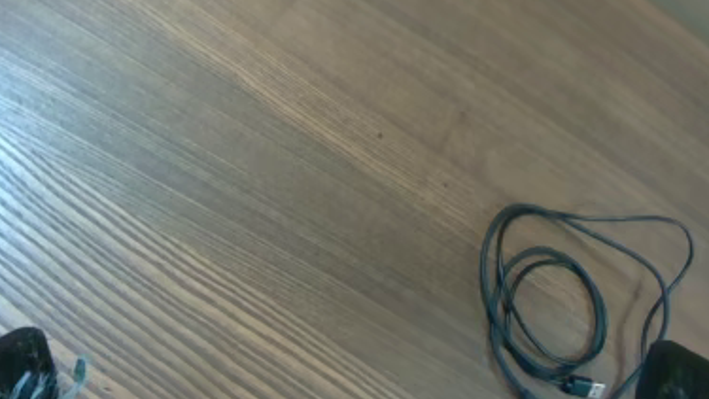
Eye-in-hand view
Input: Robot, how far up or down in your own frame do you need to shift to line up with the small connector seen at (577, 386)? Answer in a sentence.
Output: The up/down offset of the small connector seen at (577, 386) from the tool axis, in the gripper's own frame, is 0.283 metres down.
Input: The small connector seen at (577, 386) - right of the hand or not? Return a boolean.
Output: true
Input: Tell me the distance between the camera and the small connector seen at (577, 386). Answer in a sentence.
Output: In this image, the depth of the small connector seen at (577, 386) is roughly 0.451 metres.
